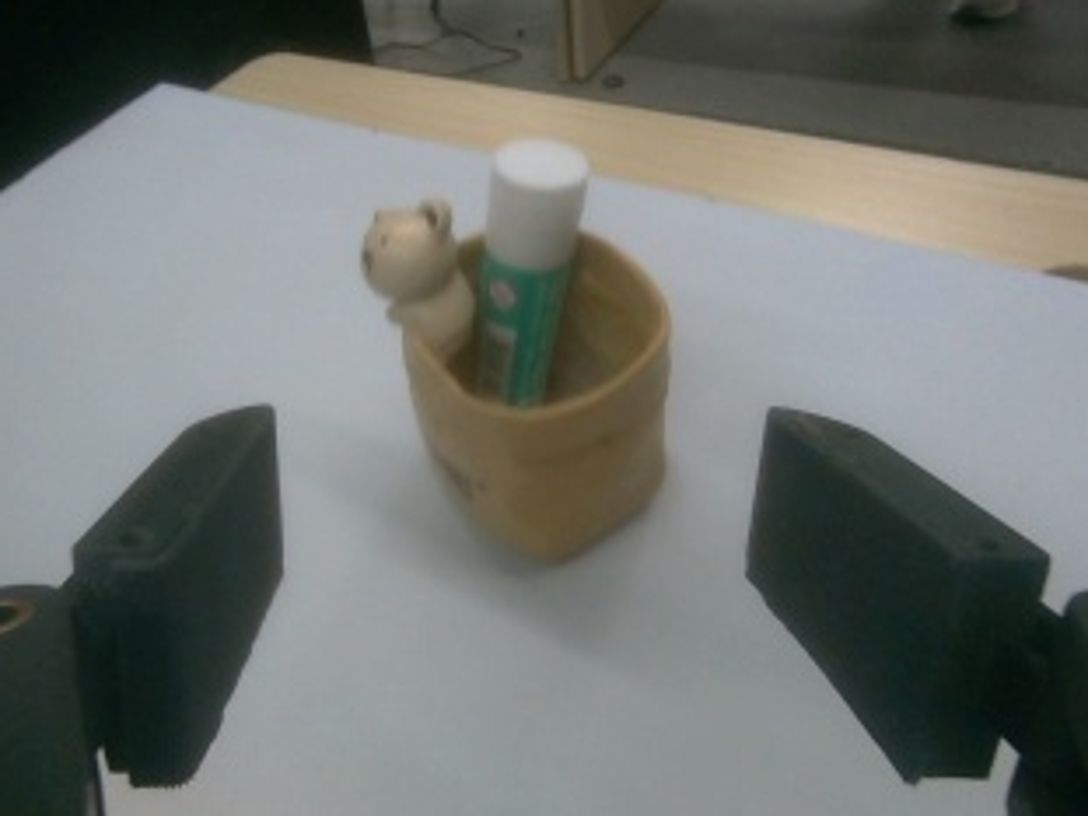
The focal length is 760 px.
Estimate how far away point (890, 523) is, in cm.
7.4
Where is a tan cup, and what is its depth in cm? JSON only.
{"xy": [554, 467], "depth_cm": 20.1}
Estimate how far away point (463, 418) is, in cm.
19.8
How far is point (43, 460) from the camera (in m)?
0.31
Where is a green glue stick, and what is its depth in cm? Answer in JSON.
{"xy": [537, 187], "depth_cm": 19.2}
